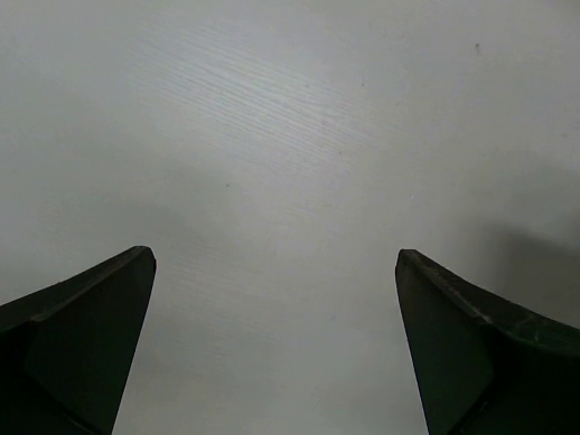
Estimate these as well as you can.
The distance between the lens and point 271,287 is 17.1in.
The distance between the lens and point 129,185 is 15.5in.
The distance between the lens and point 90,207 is 15.3in.
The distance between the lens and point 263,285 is 17.0in.
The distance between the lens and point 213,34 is 15.8in.
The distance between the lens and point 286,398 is 17.6in.
